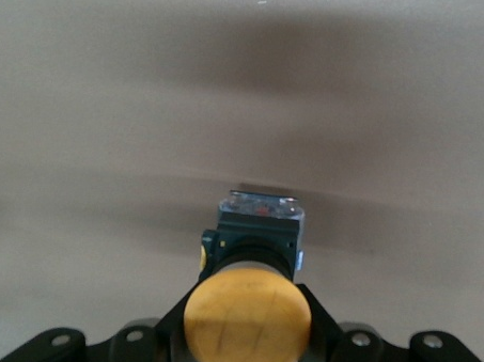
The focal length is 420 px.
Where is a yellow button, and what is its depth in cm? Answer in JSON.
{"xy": [248, 316], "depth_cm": 12.1}
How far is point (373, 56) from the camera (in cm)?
17.8
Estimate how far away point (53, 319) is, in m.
0.244
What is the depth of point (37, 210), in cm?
21.8
